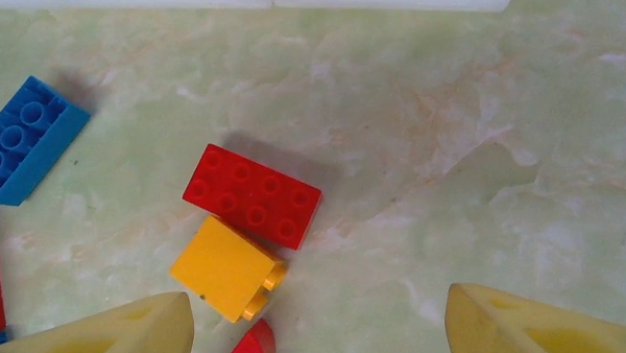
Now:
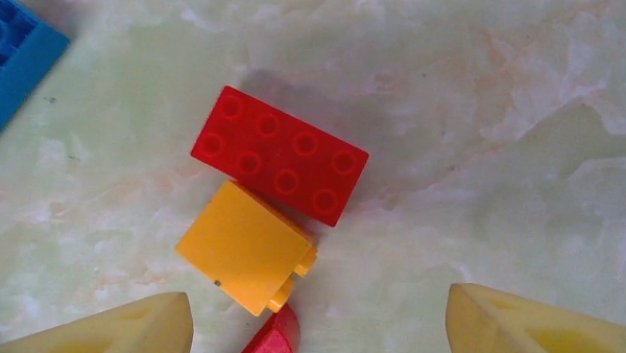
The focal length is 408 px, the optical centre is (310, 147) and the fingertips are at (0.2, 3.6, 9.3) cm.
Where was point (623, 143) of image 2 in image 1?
[530, 172]
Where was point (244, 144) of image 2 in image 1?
[223, 187]
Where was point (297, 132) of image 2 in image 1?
[264, 176]
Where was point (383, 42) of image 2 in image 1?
[333, 103]
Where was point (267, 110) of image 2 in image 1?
[240, 160]
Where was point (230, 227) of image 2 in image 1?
[211, 251]
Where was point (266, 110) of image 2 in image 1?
[240, 160]
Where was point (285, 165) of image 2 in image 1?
[255, 202]
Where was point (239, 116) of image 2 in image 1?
[219, 166]
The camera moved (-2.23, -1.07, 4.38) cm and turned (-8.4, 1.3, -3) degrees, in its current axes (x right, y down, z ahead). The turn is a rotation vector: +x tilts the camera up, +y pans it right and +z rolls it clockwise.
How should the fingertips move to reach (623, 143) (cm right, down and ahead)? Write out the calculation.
In image 1: (530, 172)
Lens distortion: small
With the camera's turn undone = (530, 172) rotated by (8.4, -1.3, 3) degrees = (518, 123)
Disparity in x = 518 - 623 = -105 px
Pixels from centre = 518 - 310 = 208 px
Depth = (focal length * move right - pixels from centre * move ahead) / disparity = (408 * (-2.23) - 208 * 4.38) / (-105) = (-909.84 - 911.04) / (-105) = -1820.88 / (-105) = 17.3 cm
Right of the camera ~ 13.5 cm
Down from the camera ~ -0.2 cm
From the fingertips = (right, down, depth) - fingertips = (13.5, -0.2, 17.3) - (0.2, 3.6, 9.3) = (13.3, -3.8, 8.0) cm
Between the fingers? no
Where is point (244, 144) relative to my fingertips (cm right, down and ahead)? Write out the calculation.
In image 1: (223, 187)
Lens distortion: small
With the camera's turn undone = (223, 187) rotated by (8.4, -1.3, 3) degrees = (213, 122)
Disparity in x = 213 - 244 = -31 px
Pixels from centre = 213 - 310 = -97 px
Depth = (focal length * move right - pixels from centre * move ahead) / disparity = (408 * (-2.23) - (-97) * 4.38) / (-31) = (-909.84 - (-424.86)) / (-31) = -484.98 / (-31) = 15.6 cm
Right of the camera = (x - centre x) * depth / focal length = (244 - 310) * 15.6 / 408 = -2.5 cm
Down from the camera = (y - centre y) * depth / focal length = (144 - 147) * 15.6 / 408 = -0.1 cm
From the fingertips = (right, down, depth) - fingertips = (-2.5, -0.1, 15.6) - (0.2, 3.6, 9.3) = (-2.7, -3.7, 6.3) cm
Between the fingers? no
